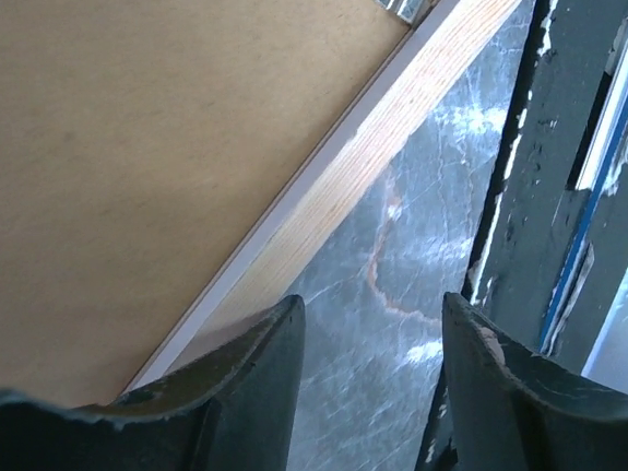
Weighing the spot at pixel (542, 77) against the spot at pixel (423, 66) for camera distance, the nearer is the spot at pixel (423, 66).
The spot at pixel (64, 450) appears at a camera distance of 4.2 centimeters.
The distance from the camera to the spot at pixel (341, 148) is 13.9 centimeters.
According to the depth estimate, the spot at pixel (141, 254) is 13.5 centimeters from the camera.
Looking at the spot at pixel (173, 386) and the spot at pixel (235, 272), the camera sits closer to the spot at pixel (173, 386).
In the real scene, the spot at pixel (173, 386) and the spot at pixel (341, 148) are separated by 8.3 centimeters, point to point.
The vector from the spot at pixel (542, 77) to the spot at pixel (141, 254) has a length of 14.6 centimeters.
